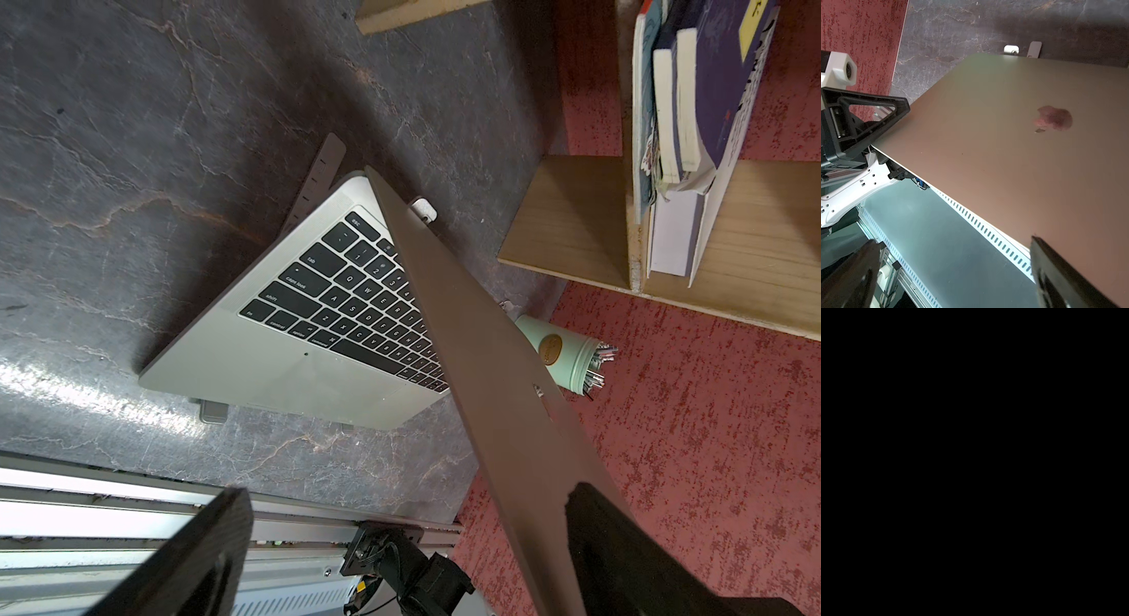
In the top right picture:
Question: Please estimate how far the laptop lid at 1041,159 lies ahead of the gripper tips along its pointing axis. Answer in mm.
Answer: 56 millimeters

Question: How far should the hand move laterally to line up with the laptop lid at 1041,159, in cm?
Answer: right by 6.9 centimeters

